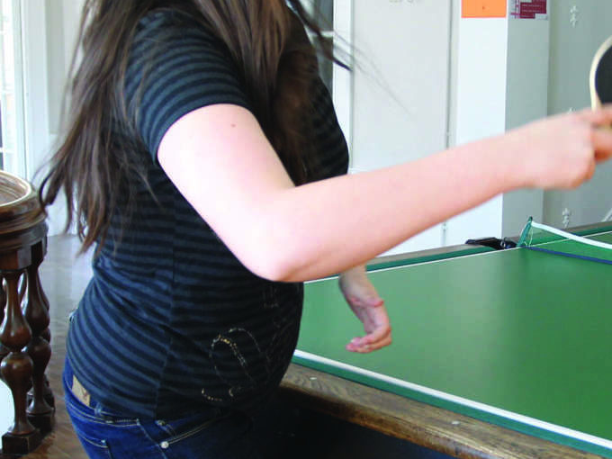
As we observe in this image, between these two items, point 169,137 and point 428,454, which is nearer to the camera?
point 169,137

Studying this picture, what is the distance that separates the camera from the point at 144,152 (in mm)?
1311

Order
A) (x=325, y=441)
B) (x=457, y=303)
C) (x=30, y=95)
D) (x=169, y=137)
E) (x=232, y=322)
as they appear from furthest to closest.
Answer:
(x=30, y=95)
(x=457, y=303)
(x=325, y=441)
(x=232, y=322)
(x=169, y=137)

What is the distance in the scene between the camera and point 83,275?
7.24m

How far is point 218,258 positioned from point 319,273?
0.97 feet

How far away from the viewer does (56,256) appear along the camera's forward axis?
8.08 metres

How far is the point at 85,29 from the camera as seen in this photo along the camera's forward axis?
55.9 inches

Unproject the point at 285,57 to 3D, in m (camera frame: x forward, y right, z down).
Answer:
(1.39, -0.02, -0.21)

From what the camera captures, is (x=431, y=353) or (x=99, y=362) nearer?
(x=99, y=362)

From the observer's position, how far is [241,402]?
1.46 metres

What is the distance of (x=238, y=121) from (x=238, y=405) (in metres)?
0.45

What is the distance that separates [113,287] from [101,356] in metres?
0.09

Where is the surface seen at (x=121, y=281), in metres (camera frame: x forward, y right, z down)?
(1.42, -0.23, 0.06)

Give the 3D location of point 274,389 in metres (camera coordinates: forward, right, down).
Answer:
(1.54, -0.04, 0.22)

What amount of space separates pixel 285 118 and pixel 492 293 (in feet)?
3.78

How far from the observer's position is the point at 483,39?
19.3ft

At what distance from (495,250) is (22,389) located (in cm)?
151

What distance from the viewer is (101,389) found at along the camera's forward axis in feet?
4.68

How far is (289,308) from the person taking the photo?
1.49 m

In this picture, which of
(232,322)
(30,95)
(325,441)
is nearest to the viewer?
(232,322)

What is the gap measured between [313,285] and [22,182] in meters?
1.64

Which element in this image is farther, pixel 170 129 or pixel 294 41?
pixel 294 41

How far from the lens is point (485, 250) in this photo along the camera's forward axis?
9.59 feet
